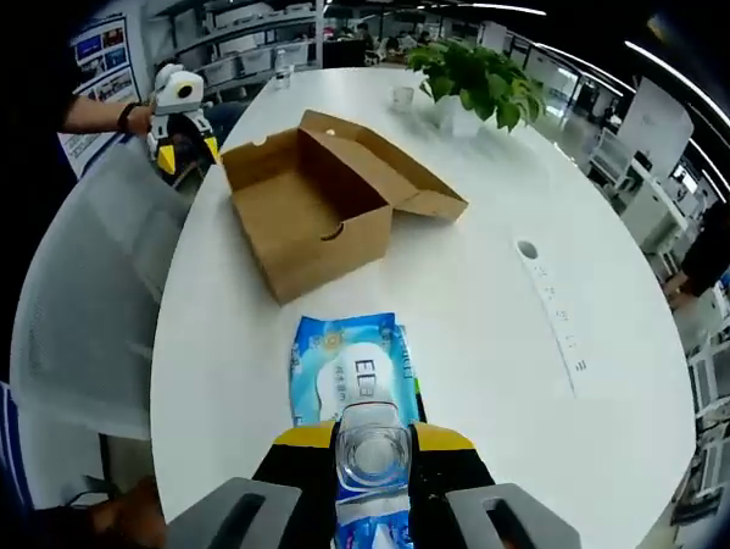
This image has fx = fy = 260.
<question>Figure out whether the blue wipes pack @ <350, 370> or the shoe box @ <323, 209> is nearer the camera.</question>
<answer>The blue wipes pack.</answer>
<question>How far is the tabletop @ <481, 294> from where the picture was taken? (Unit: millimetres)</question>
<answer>About 324 millimetres.</answer>
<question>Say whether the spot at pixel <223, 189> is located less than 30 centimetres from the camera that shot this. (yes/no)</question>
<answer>No.</answer>
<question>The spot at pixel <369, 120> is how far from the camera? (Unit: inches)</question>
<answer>About 25.2 inches.</answer>
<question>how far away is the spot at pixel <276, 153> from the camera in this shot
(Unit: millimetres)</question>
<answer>About 426 millimetres.</answer>
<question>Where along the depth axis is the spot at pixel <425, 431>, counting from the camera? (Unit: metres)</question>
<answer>About 0.087 metres.</answer>
